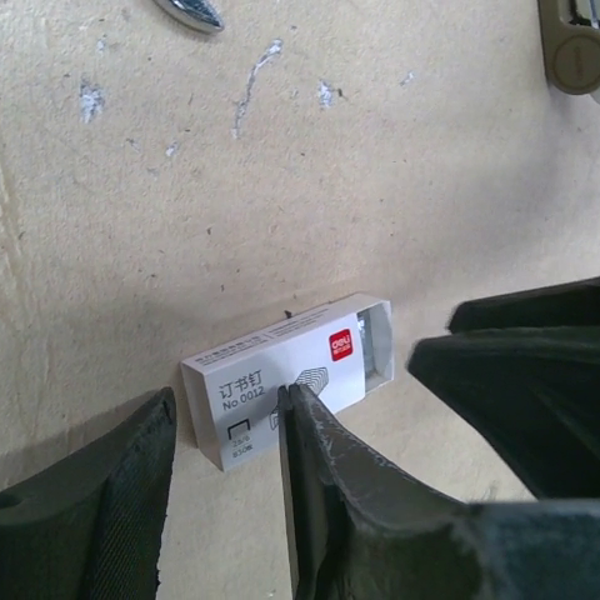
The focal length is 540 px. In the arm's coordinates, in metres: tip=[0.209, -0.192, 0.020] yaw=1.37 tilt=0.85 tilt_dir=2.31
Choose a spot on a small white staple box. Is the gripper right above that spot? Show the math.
Small white staple box: at (324, 349)
Where the gripper would land: (236, 396)
Error right in the picture ≈ 0.028 m
Error up in the picture ≈ 0.010 m
Picture right, in the arm's axes = (cos(yaw), sin(yaw)) = (cos(1.37), sin(1.37)) = (0.199, 0.980)
Picture up, in the arm's axes = (-sin(yaw), cos(yaw)) = (-0.980, 0.199)
Move = error right × picture right + error up × picture up = 0.028 × (0.199, 0.980) + 0.010 × (-0.980, 0.199) = (-0.004, 0.029) m
Goal = tip + move = (0.209, -0.192) + (-0.004, 0.029) = (0.205, -0.163) m
Length of the move = √((-0.004)² + 0.029²) = 0.029 m
Lined up (within 0.02 m)? 0.029 ≥ 0.02, so no
